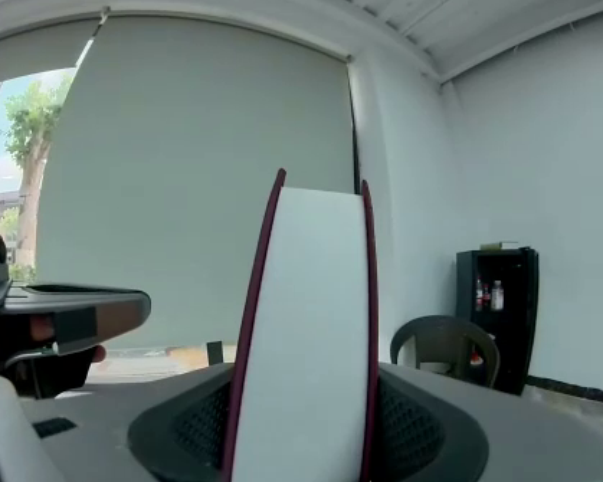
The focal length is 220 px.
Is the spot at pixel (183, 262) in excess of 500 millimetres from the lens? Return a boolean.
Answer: True
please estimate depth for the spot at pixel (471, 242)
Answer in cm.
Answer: 159.9 centimetres.
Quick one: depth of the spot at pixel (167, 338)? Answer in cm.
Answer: 84.8 centimetres.
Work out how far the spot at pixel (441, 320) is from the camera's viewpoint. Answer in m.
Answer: 1.078 metres.
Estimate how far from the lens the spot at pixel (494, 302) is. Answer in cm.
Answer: 106.4 centimetres.
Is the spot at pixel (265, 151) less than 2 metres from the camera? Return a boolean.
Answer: True
